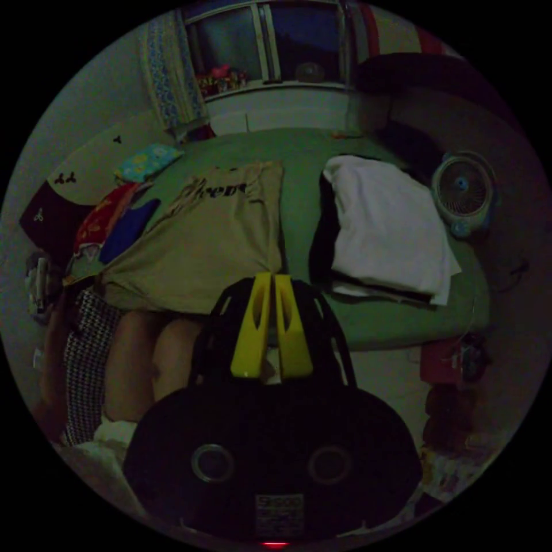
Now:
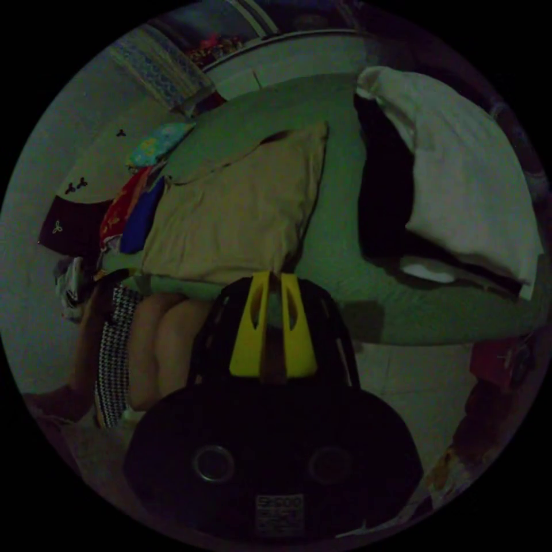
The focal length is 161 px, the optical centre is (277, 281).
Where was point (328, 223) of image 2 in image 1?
[290, 261]
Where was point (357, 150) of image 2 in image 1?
[314, 213]
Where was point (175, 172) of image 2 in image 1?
[160, 196]
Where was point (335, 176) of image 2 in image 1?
[297, 230]
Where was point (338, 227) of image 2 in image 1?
[296, 264]
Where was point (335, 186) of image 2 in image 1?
[297, 237]
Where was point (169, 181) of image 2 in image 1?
[159, 205]
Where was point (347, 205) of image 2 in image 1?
[303, 250]
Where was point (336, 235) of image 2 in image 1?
[295, 269]
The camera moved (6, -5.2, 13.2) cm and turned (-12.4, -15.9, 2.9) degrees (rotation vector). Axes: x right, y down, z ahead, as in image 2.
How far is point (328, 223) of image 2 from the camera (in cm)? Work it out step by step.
Same point in image 1: (290, 261)
Lens distortion: small
With the camera's turn undone = (290, 261) rotated by (12.4, 15.9, -2.9) degrees = (337, 219)
Disparity in x = 337 - 328 = 9 px, too small to triangulate
Depth ≈ 26.0 cm
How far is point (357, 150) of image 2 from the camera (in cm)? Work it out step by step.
Same point in image 1: (314, 213)
Lens distortion: too large to triangulate
Depth ≈ 25.0 cm
